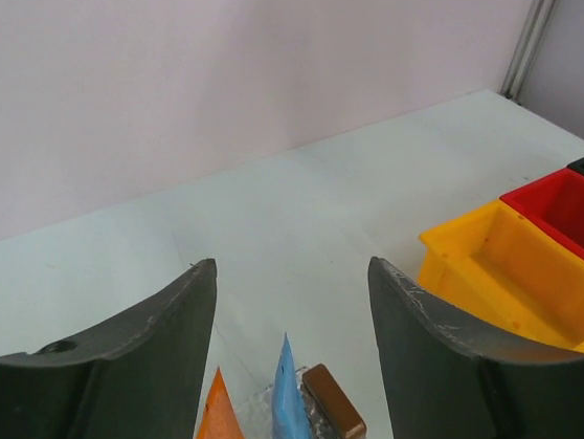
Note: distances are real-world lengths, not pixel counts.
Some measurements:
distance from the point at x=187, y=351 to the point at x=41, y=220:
515 mm.
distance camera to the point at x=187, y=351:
110 mm.
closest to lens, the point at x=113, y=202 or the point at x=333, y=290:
The point at x=333, y=290.
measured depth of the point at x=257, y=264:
492 mm.
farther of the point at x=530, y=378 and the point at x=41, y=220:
The point at x=41, y=220.
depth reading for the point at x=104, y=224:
544 mm.
